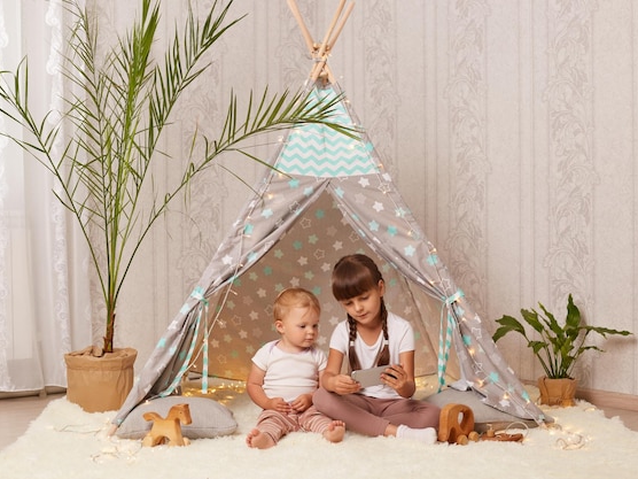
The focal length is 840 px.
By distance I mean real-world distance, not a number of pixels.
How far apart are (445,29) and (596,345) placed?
163 centimetres

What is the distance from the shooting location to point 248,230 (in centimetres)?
299

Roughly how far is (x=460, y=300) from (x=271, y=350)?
0.71 metres

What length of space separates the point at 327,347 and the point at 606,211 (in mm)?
1323

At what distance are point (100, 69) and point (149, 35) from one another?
86 cm

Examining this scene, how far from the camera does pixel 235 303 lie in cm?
366

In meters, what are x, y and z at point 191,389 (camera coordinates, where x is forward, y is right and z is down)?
(3.59, -0.54, 0.64)

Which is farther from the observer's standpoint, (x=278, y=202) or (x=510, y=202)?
(x=510, y=202)

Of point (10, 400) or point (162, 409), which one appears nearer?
point (162, 409)

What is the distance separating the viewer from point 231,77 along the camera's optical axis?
169 inches

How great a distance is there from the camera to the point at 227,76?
428 cm

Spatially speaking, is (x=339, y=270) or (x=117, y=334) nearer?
(x=339, y=270)

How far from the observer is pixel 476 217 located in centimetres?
394

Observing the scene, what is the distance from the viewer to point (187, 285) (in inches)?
164

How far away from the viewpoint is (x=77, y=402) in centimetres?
333

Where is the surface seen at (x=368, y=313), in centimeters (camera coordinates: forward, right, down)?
(293, 17, 25)

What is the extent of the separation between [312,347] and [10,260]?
55.5 inches

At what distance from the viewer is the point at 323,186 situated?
120 inches

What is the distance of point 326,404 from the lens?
285cm

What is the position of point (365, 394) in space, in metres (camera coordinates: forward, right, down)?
(2.95, 0.16, 0.54)

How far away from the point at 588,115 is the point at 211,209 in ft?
6.06
